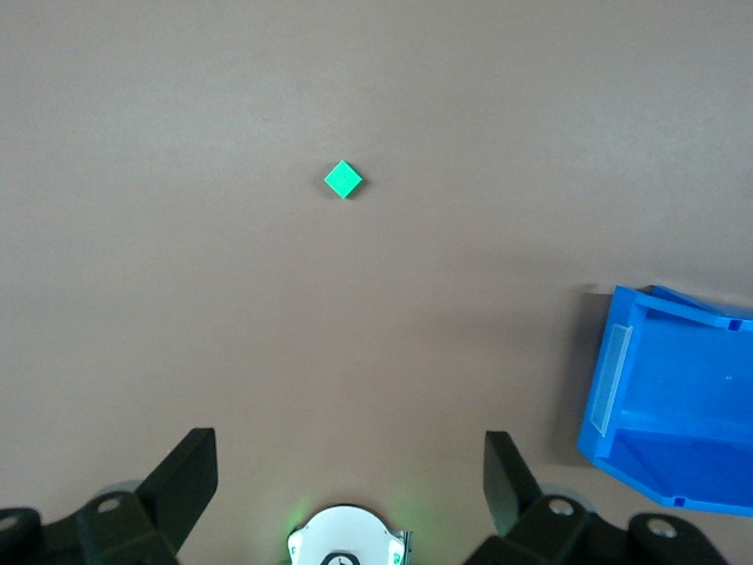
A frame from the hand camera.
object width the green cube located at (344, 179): 0.036 m
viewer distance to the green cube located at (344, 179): 0.574 m
